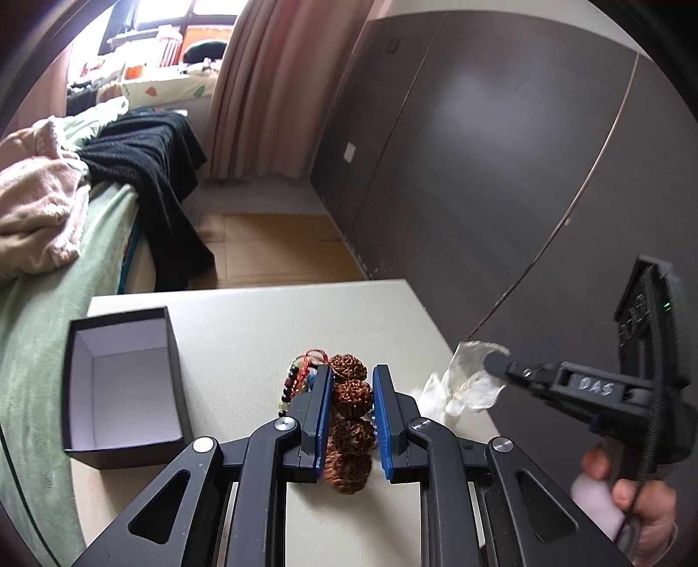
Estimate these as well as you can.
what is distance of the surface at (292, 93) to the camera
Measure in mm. I'd say 1062 millimetres.
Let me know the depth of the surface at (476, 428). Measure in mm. 255 millimetres, roughly.
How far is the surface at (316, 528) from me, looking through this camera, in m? I'd say 0.152 metres.
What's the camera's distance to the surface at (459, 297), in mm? About 712 millimetres.
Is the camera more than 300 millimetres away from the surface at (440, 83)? yes
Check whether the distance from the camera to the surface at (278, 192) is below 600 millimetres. no
